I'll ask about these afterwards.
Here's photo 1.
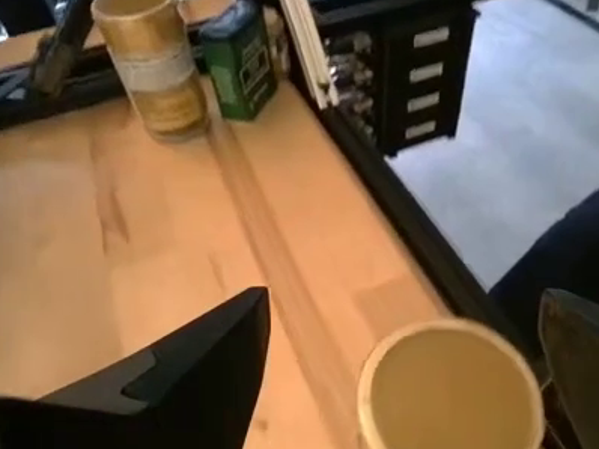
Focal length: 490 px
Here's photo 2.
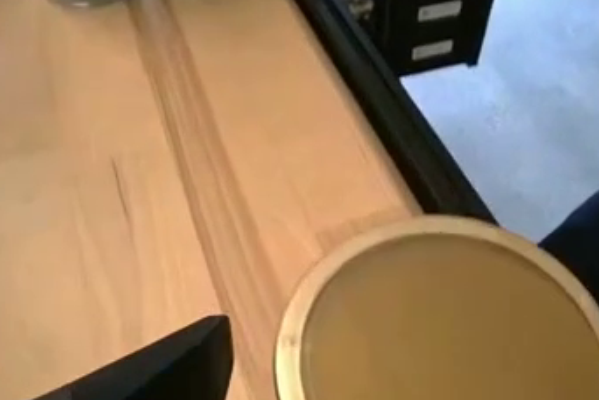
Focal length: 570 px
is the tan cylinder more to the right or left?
right
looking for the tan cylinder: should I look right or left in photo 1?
left
